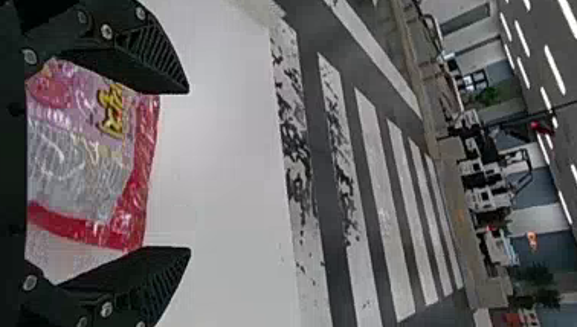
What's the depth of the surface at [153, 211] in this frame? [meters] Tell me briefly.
Depth: 0.35 m.
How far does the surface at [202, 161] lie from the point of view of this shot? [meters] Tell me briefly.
I'd say 0.42 m.
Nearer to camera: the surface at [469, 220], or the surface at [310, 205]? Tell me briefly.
That would be the surface at [310, 205].
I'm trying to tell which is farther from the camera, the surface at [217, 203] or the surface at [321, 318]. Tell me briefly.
The farther one is the surface at [321, 318].
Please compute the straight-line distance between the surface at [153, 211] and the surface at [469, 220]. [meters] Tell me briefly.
About 7.57 m apart.
